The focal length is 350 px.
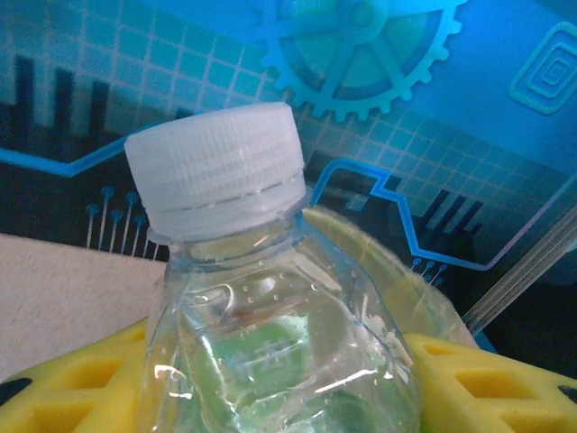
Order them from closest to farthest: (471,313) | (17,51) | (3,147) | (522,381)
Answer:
(522,381) < (17,51) < (3,147) < (471,313)

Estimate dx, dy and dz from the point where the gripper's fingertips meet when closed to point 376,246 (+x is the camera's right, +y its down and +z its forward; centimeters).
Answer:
(10.3, 0.2, 32.4)

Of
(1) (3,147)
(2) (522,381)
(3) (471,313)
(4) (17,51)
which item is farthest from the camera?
(3) (471,313)

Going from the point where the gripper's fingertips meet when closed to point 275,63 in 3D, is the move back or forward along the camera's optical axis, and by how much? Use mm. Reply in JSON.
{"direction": "forward", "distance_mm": 382}

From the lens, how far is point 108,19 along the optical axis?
16.40 inches

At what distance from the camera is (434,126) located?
0.57 m

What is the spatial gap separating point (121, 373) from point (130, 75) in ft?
1.57

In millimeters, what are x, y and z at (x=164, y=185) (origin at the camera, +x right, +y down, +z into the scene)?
(-27, -7, 77)

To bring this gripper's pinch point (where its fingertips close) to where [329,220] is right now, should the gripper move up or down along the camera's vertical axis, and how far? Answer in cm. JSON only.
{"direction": "up", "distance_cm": 2.9}

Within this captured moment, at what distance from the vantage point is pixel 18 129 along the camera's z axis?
18.62 inches

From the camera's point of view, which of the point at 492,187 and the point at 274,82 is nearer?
the point at 274,82

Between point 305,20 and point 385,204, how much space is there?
341 mm

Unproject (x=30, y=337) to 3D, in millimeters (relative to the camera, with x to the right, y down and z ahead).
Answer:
(-338, 159, 454)

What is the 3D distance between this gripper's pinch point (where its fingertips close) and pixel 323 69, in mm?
465

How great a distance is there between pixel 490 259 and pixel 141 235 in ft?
2.40

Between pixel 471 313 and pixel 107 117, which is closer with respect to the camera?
pixel 107 117

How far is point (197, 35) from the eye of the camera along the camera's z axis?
44.1 centimetres

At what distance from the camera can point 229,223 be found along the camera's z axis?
0.08 metres

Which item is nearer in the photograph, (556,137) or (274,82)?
(274,82)

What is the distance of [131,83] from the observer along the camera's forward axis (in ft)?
1.51

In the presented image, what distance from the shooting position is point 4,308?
1.544 ft

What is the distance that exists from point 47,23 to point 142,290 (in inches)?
15.38

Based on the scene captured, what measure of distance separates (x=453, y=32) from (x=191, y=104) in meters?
0.38

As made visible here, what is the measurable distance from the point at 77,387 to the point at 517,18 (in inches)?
24.95

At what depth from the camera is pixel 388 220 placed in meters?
0.67

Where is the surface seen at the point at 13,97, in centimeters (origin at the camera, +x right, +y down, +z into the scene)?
(-35.6, -15.3, 45.0)

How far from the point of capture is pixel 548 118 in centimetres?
58.7
